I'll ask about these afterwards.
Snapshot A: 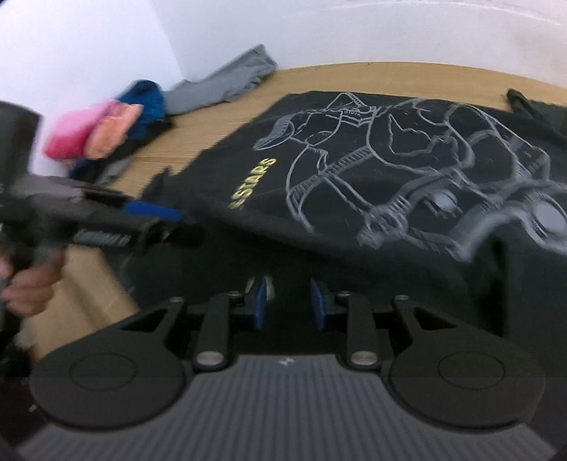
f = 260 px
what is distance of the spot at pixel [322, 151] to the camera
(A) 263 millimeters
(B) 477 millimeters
A
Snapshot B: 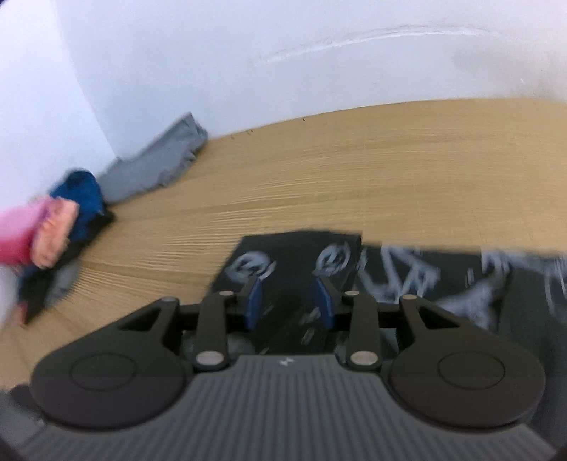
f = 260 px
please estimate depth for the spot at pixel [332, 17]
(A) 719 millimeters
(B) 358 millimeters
B
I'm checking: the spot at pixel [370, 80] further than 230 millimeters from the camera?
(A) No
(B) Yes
B
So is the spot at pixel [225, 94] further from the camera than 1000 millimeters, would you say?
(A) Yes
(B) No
B
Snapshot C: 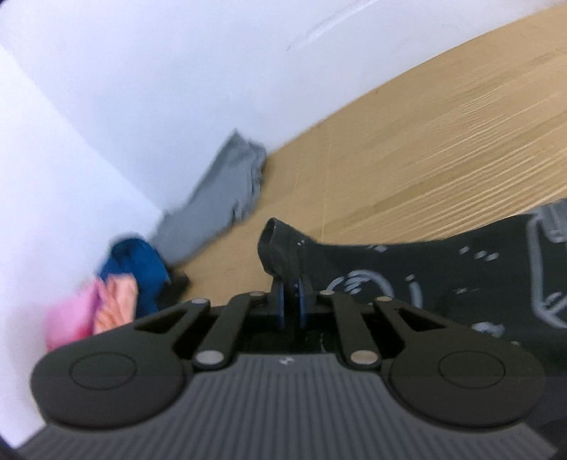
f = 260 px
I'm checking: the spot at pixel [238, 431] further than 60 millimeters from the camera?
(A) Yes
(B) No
B
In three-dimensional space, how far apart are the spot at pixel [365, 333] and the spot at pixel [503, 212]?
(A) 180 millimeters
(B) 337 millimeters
A
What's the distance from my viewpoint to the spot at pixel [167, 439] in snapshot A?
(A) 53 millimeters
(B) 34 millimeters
B
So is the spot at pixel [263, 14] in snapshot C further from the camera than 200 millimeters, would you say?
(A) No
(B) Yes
B
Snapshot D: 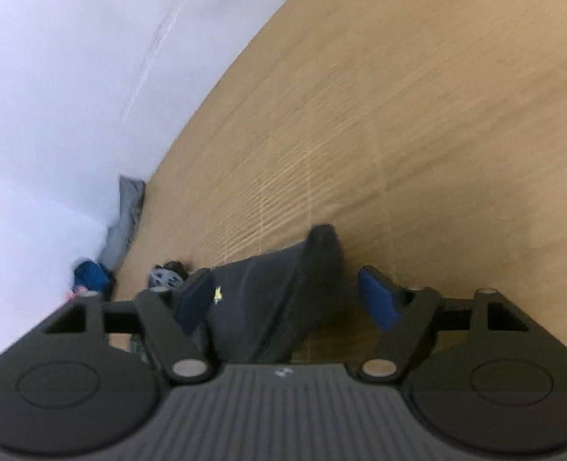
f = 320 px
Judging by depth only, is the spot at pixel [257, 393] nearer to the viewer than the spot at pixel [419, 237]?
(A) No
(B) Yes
B
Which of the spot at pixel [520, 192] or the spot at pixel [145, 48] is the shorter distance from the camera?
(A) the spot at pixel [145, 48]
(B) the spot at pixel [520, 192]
B
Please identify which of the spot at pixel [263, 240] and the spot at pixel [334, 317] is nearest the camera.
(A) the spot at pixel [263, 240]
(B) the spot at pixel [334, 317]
B
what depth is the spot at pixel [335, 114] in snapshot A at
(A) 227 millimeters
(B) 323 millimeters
B
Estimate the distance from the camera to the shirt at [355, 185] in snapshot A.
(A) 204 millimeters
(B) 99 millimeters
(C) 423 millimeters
A
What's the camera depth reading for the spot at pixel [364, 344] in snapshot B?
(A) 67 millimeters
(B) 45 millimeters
A
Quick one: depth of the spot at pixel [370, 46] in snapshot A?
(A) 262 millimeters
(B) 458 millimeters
B
